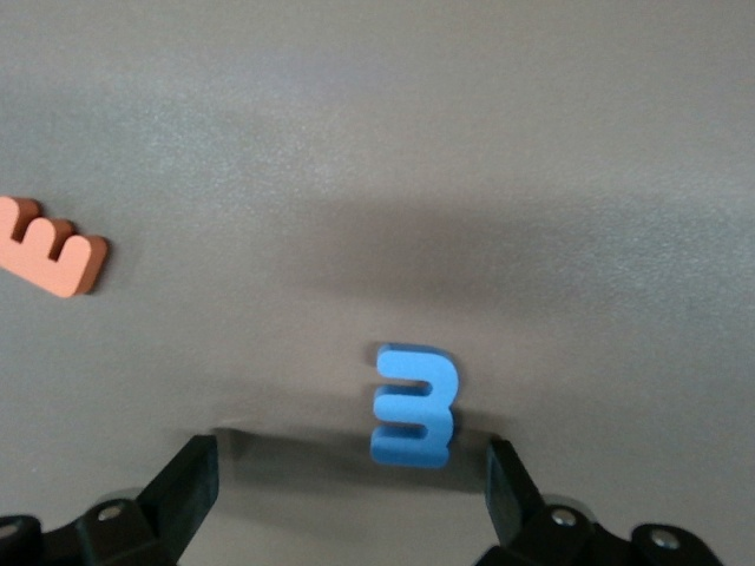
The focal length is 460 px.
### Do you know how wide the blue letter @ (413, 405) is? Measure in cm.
~2.4 cm

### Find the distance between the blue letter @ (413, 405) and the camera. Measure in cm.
~13.7 cm

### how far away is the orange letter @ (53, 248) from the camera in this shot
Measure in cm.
~13.3 cm

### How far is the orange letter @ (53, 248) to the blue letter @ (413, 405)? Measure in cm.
~11.6 cm

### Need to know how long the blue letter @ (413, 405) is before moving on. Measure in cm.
~3.7 cm

